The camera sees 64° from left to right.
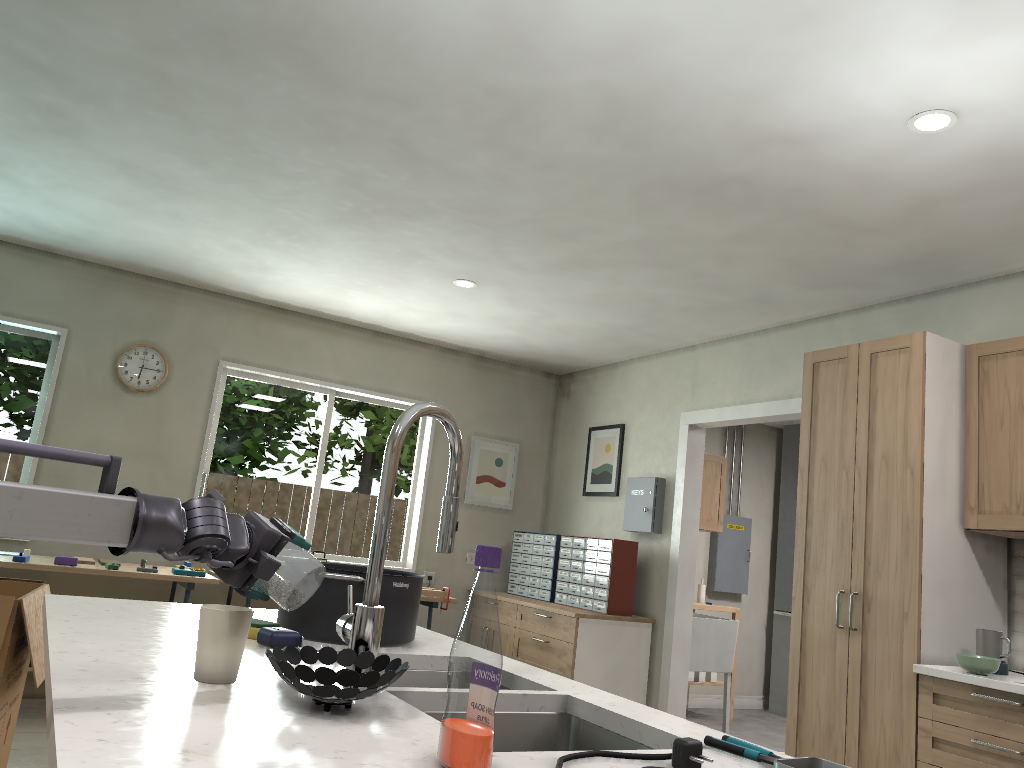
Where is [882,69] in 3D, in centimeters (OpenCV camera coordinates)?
(105.0, -89.1, 233.4)

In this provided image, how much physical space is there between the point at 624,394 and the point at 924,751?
332.9cm

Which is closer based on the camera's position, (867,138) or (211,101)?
(867,138)

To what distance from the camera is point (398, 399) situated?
604.6 cm

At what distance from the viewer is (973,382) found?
10.993 ft

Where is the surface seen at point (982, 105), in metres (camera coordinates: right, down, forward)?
(1.398, -0.827, 2.447)

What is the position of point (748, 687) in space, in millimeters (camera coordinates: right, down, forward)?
(2135, 2739, 7433)

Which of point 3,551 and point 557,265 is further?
point 3,551

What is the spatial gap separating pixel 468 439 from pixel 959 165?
414.5 cm

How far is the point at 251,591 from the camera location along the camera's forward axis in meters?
1.186

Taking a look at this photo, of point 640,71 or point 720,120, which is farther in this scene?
point 720,120

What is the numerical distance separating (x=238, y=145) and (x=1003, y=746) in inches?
138.57

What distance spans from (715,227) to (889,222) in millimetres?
681

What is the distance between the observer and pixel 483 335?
581.4 cm

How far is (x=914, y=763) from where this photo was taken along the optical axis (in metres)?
2.981

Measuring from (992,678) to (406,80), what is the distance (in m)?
2.815

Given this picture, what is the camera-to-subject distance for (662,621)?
16.910 ft

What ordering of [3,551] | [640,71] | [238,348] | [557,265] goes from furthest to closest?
[238,348]
[3,551]
[557,265]
[640,71]

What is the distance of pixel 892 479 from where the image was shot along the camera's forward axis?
329.5 cm

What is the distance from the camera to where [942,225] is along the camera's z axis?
10.701 ft

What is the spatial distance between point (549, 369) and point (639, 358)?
0.961m

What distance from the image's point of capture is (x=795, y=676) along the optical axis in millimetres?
3499

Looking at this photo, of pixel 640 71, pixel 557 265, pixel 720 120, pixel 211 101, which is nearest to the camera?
pixel 640 71
